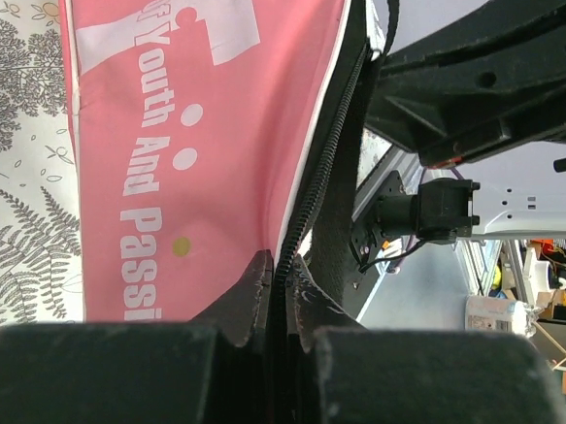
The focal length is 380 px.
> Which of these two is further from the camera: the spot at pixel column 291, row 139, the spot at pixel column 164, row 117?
spot at pixel column 164, row 117
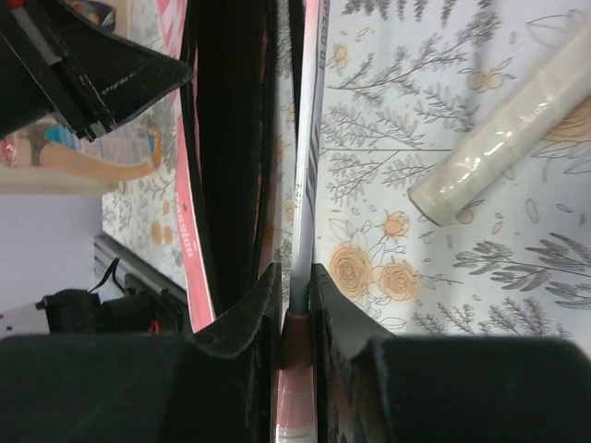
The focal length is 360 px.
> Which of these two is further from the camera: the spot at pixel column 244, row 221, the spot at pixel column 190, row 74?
spot at pixel column 244, row 221
